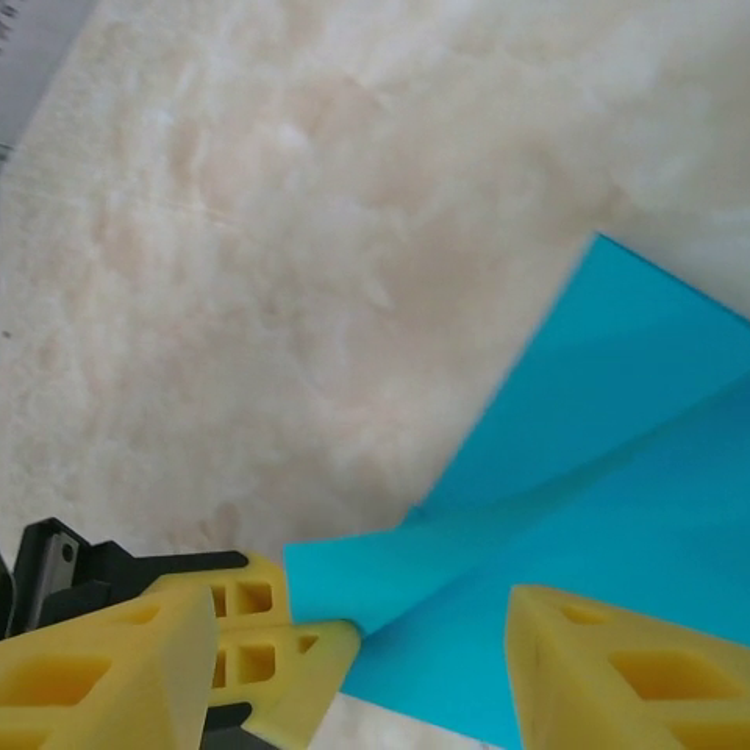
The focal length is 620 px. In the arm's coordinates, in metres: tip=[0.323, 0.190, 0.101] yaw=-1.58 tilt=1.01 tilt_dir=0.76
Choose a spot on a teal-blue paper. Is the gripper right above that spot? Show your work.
Teal-blue paper: pixel (710, 516)
Going straight down, the gripper lands at: (619, 571)
Gap right in the image: about 0.023 m
Gap up in the image: about 0.013 m
Image right, in the arm's axes = (cos(yaw), sin(yaw)) = (cos(-1.58), sin(-1.58)) = (-0.009, -1.000)
Image up, in the arm's axes = (-sin(yaw), cos(yaw)) = (1.000, -0.009)
Move = gap right * image right + gap up * image up = 0.023 * (-0.009, -1.000) + 0.013 * (1.000, -0.009) = (0.013, -0.023) m
Goal = tip + move = (0.323, 0.190) + (0.013, -0.023) = (0.336, 0.167) m
Length of the move = sqrt(0.013^2 + (-0.023)^2) = 0.026 m
Lined up (within 0.02 m)? 0.026 >= 0.02, so no
